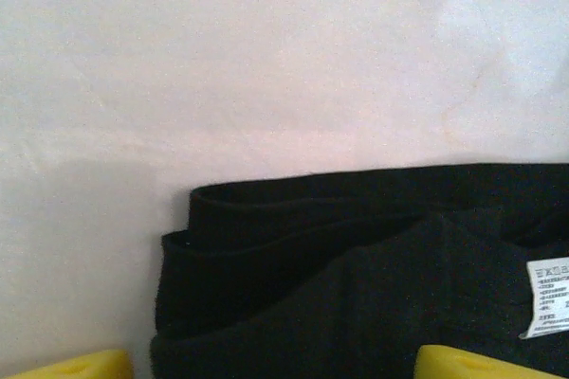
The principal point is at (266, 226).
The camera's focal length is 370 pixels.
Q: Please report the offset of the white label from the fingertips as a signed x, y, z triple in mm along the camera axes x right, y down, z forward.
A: (92, -19, 29)
